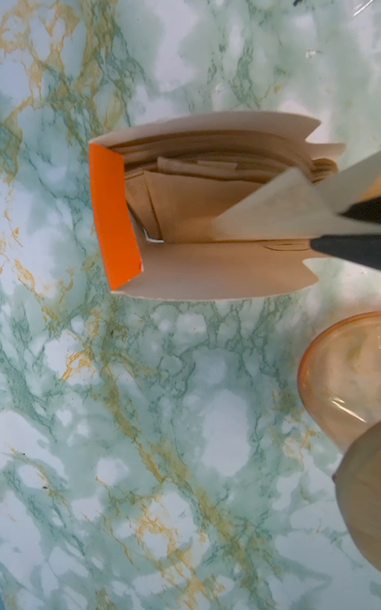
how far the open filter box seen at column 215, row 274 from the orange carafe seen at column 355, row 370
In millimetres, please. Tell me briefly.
Around 182 mm.
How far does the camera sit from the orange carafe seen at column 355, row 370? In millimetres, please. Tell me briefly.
261 mm or so.
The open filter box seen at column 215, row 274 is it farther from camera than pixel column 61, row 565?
nope
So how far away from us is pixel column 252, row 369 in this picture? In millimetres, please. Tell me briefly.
264 mm from the camera.
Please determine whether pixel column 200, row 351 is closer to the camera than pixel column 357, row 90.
nope
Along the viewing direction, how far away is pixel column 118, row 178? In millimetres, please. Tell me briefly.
Somewhere near 103 mm.
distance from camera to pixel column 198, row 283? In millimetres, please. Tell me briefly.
Looks like 118 mm.
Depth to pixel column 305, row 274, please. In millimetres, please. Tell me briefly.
Close to 129 mm.
